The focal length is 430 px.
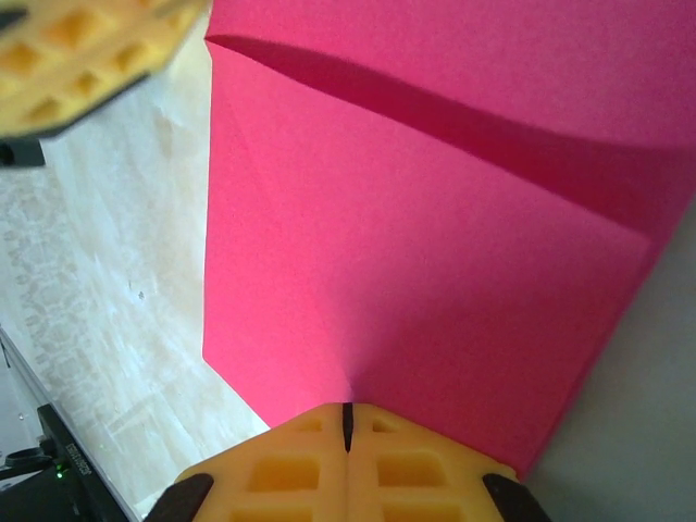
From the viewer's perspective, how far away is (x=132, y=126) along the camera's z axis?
0.134 metres

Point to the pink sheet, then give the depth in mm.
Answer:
(413, 250), 70 mm

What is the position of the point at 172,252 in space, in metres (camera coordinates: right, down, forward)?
(-0.057, -0.004, 0.137)

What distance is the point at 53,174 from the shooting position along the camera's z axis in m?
0.204

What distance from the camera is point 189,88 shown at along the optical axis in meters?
0.107

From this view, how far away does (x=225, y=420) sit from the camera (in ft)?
0.465

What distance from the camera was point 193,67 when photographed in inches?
4.07

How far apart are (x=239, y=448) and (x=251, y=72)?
0.071 metres

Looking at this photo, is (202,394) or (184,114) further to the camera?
(202,394)

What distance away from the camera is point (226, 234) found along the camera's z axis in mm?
110

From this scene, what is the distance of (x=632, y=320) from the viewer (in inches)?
2.09

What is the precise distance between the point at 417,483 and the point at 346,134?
61 mm

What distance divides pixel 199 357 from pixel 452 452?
0.100 metres

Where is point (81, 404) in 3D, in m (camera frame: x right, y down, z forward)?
(-0.190, 0.098, 0.301)

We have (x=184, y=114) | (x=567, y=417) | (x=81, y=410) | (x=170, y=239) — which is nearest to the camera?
(x=567, y=417)

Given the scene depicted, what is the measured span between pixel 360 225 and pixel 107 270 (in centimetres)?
15.4

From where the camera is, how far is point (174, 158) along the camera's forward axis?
12.1cm
